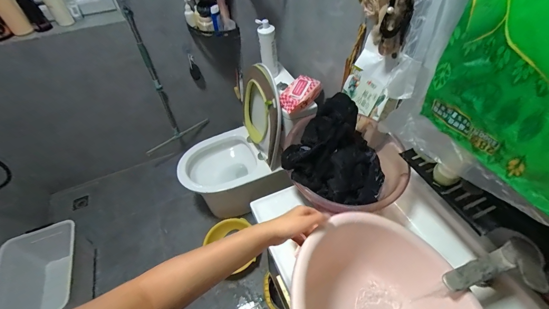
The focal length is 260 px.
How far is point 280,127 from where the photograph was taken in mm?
1136

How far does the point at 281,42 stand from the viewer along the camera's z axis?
127.3 cm

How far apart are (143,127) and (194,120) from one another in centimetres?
31.8

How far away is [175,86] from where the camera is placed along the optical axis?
161.6 centimetres

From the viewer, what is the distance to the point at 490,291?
1.966ft

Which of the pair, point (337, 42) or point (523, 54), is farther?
point (337, 42)

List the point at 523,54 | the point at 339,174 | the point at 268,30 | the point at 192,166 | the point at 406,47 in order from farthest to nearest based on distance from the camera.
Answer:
1. the point at 192,166
2. the point at 268,30
3. the point at 339,174
4. the point at 406,47
5. the point at 523,54

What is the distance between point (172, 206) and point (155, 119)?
56.5 cm

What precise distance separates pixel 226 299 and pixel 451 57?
1353 mm

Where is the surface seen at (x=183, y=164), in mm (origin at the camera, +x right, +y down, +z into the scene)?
(-475, 50, 1364)

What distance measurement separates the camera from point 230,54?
149.9cm

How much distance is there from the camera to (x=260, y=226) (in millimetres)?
460

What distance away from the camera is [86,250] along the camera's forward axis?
1433mm

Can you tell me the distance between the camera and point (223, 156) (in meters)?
1.498

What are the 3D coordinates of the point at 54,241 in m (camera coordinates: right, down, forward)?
(-1.084, 0.428, 1.282)

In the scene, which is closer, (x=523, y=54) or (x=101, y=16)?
(x=523, y=54)

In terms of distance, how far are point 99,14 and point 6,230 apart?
114.7cm

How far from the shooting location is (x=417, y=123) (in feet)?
1.840

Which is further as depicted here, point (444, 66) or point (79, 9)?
point (79, 9)

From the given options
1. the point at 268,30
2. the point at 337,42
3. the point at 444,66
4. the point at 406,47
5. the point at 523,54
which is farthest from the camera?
the point at 337,42

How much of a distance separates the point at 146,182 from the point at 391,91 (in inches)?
67.37

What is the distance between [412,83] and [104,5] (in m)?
1.391

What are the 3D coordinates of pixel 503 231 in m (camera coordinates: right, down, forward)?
(0.476, 0.160, 0.540)
